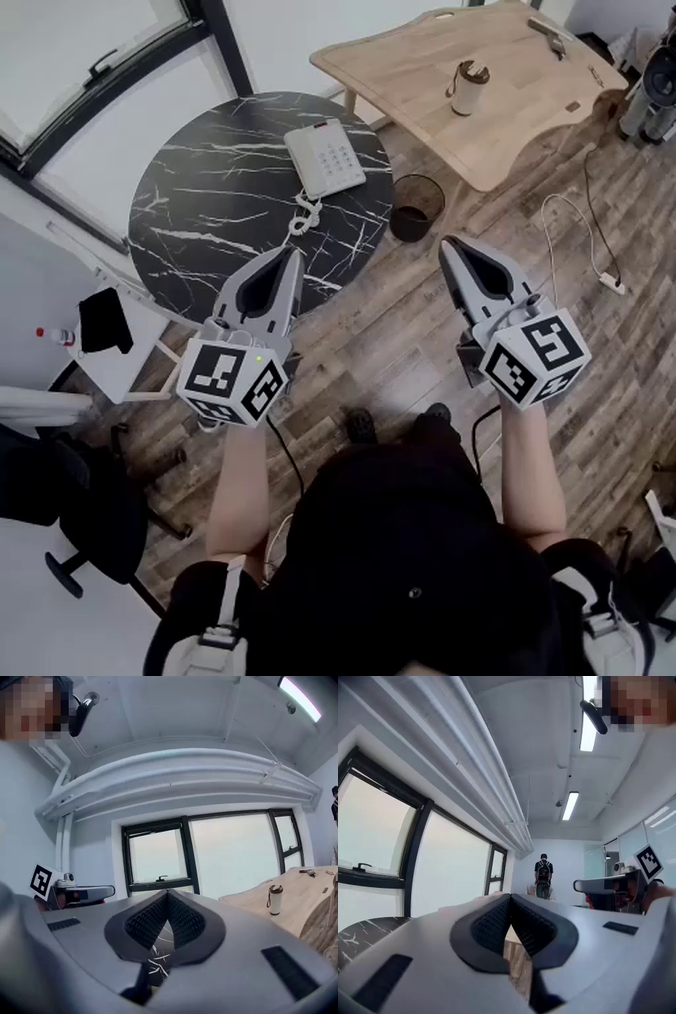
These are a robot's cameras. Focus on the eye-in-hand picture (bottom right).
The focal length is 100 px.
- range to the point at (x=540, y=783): 2.32 metres
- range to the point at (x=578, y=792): 1.80 metres
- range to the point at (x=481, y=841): 2.12 metres
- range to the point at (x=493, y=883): 2.54 metres
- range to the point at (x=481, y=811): 1.46 metres
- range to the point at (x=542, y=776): 2.11 metres
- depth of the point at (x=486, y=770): 0.85 metres
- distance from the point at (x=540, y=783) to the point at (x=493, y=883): 2.77 metres
